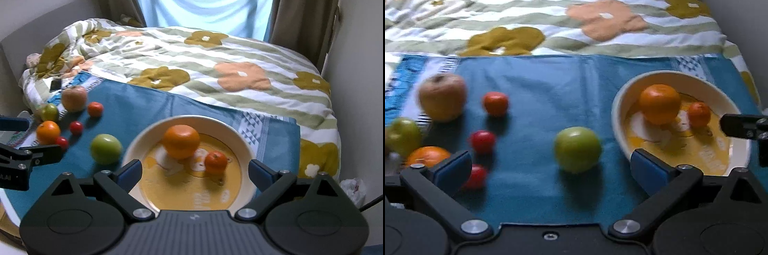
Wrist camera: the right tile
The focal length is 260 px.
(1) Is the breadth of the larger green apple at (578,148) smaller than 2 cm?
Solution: no
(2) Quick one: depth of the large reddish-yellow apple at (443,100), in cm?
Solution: around 32 cm
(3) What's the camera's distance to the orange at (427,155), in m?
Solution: around 0.26 m
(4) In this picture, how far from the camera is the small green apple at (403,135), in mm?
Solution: around 281 mm
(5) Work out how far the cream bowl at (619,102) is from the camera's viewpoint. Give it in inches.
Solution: around 13 in
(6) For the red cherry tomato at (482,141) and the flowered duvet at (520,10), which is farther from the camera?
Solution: the flowered duvet
